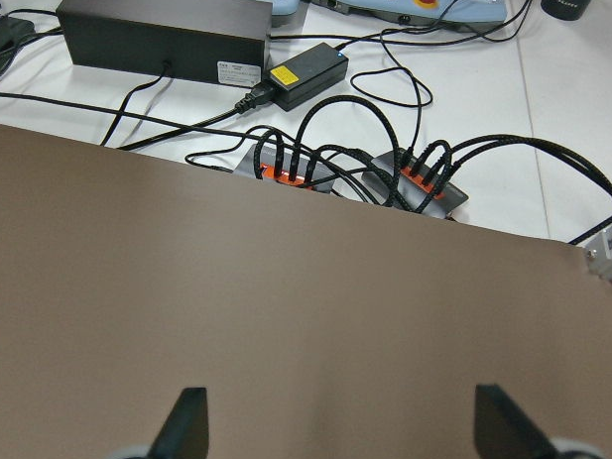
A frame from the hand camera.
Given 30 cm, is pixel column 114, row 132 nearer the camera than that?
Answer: No
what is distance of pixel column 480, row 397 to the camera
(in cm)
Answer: Close to 15.0 cm.
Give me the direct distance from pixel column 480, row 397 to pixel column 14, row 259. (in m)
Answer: approx 0.300 m
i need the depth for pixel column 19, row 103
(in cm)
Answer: 47.6 cm.
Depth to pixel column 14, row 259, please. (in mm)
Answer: Around 308 mm.
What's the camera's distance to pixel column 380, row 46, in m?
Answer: 0.631 m, roughly.
